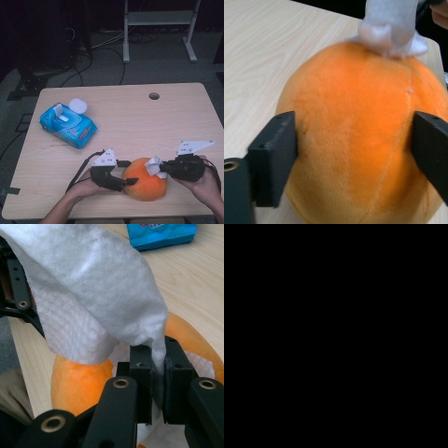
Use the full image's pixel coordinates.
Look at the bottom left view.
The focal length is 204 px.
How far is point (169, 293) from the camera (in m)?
0.282
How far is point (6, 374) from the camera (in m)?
0.369
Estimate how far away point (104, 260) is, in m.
0.076
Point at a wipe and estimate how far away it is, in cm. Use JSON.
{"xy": [89, 294], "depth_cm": 7.8}
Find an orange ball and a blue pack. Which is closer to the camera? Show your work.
Orange ball: at (78, 386), depth ≈ 11.6 cm
Blue pack: at (162, 234), depth ≈ 33.0 cm
Comparison: 11.6 < 33.0
Closer: orange ball
